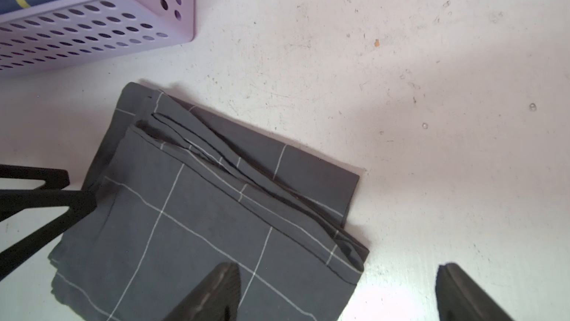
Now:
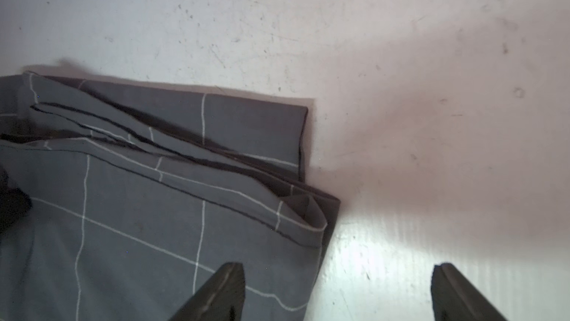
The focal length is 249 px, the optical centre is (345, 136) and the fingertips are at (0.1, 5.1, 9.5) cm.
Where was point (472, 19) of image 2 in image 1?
[394, 83]
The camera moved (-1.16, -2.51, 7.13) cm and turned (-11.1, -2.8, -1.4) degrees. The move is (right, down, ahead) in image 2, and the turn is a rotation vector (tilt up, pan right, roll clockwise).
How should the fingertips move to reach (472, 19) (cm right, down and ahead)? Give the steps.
Match in image 1: (394, 83)
Lens distortion: small
With the camera's turn undone = (394, 83) rotated by (11.1, 2.8, 1.4) degrees = (412, 30)
Disparity in x = 412 - 472 = -60 px
Pixels from centre = 412 - 345 = 67 px
Depth = (focal length · move right - pixels from centre · move ahead) / disparity = (249 · (-1.16) - 67 · 7.13) / (-60) = (-288.84 - 477.71) / (-60) = -766.55 / (-60) = 12.8 cm
Right of the camera ≈ 6.5 cm
Down from the camera ≈ -5.6 cm
Offset = (right, down, depth) - fingertips = (6.5, -5.6, 12.8) - (0.1, 5.1, 9.5) = (6.4, -10.7, 3.3) cm
If I closed now, would that point be between the fingertips? no
